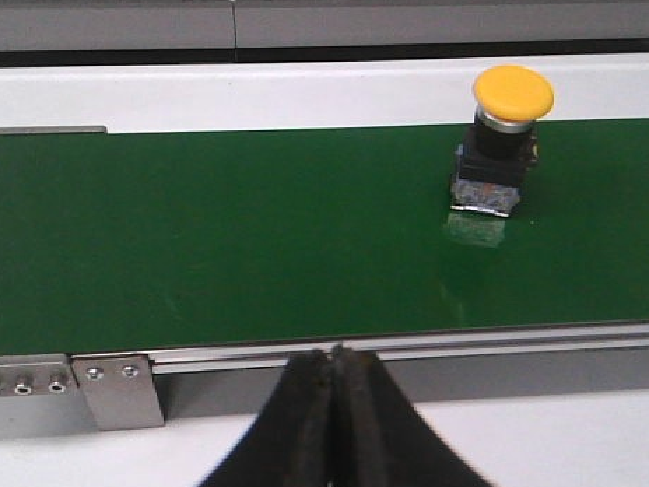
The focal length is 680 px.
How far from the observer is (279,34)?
0.567 meters

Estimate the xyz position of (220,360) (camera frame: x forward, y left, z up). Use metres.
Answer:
(0.326, 0.049, -0.055)

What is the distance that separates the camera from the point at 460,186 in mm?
372

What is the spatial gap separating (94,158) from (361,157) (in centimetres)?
15.5

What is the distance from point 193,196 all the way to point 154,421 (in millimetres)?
122

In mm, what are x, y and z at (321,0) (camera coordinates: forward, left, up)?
(544, 3, 192)

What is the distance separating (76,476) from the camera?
1.141 ft

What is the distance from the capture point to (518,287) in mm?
350

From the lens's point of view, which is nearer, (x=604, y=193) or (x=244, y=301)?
(x=244, y=301)

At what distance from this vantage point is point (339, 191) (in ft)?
1.282

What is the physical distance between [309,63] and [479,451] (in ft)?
1.147

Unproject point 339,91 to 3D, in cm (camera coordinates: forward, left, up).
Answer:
(55.5, -1.2, 12.3)

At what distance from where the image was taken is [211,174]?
15.51 inches

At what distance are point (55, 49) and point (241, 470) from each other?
55.3cm

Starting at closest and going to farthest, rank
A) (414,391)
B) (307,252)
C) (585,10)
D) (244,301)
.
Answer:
(244,301)
(307,252)
(414,391)
(585,10)

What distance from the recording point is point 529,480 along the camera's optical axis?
358 mm

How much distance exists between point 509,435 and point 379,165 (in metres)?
0.168

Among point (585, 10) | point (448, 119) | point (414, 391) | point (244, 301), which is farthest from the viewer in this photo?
point (585, 10)

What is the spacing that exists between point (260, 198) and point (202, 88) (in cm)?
19.6

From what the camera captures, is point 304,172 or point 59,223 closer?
point 59,223

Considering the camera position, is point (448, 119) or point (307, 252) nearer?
point (307, 252)

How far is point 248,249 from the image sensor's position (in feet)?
1.177

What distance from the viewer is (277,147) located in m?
0.411
